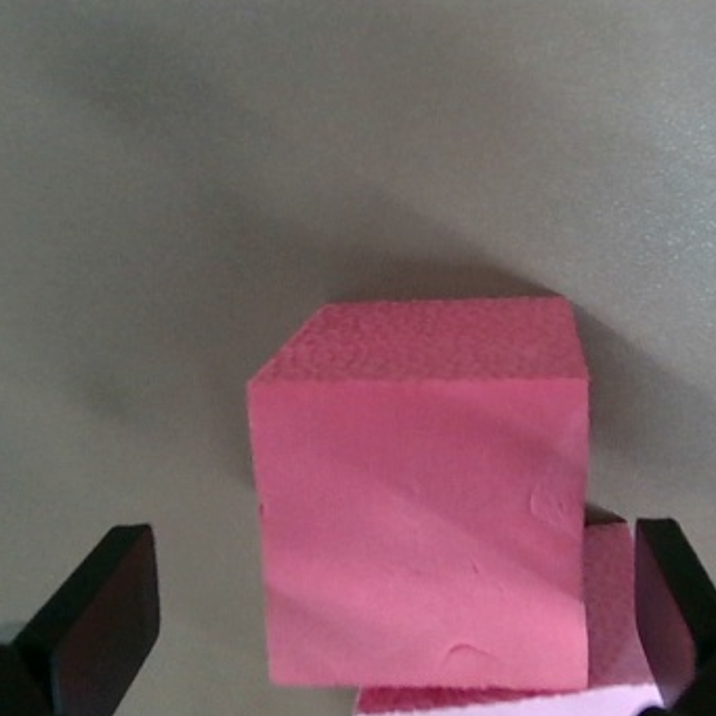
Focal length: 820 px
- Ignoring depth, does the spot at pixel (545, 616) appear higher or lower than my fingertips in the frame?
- lower
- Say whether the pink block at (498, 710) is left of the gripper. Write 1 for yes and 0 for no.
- 0
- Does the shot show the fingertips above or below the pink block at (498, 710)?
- above
